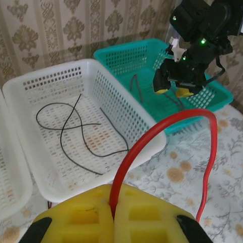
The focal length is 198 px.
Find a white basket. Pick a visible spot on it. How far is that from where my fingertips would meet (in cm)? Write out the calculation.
Where the fingertips would meet: pixel (114, 193), depth ≈ 9.4 cm
White basket: pixel (48, 71), depth ≈ 52.7 cm
Forward = object depth - fingertip depth = 52.7 - 9.4 = 43.3 cm
Right of the fingertips ≈ -16.9 cm
Down from the fingertips ≈ -16.9 cm
Total distance = √(forward² + right² + down²) = √(43.3² + (-16.9)² + (-16.9)²) = 49.5 cm
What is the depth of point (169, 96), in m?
0.65
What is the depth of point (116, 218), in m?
0.06
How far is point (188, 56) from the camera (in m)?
0.41
